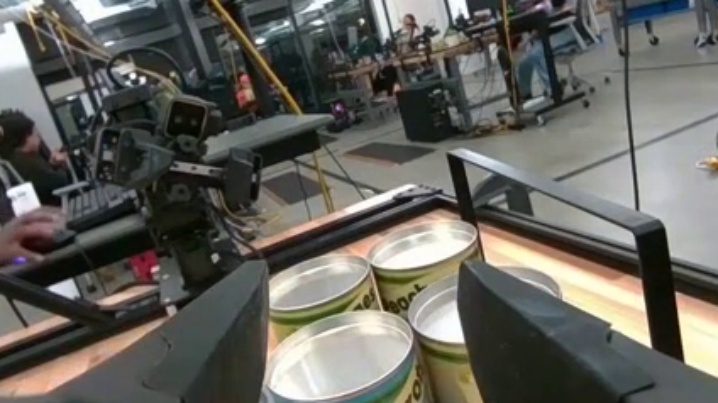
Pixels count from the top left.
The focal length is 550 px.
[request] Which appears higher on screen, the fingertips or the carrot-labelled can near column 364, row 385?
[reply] The fingertips.
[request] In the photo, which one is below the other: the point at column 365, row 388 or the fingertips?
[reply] The point at column 365, row 388.
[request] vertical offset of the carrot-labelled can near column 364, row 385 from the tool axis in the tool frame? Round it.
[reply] Down: 4 in.
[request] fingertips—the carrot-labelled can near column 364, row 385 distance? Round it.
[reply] 5 in.
